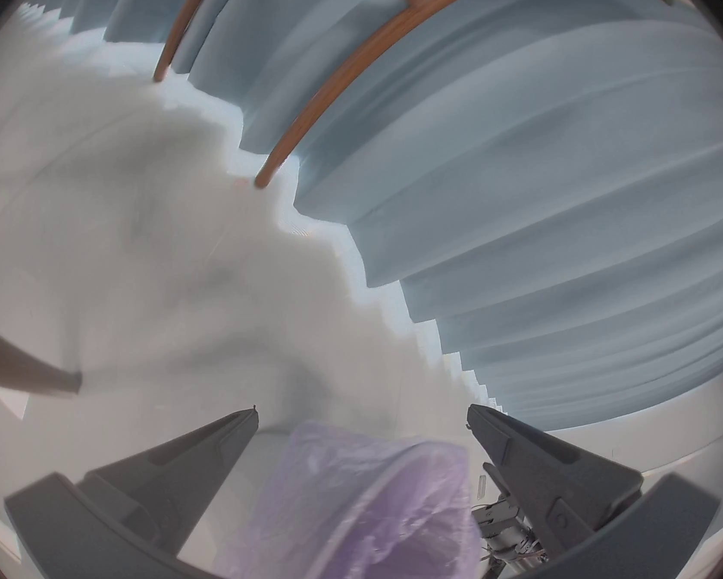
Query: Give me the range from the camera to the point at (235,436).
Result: 2.7 inches
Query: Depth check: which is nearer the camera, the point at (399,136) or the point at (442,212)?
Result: The point at (399,136)
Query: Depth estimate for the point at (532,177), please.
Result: 11.0 inches
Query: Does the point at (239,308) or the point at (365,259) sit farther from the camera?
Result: The point at (365,259)
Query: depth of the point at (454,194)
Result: 14.2 inches
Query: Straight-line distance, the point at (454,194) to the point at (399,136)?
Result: 5.8 inches
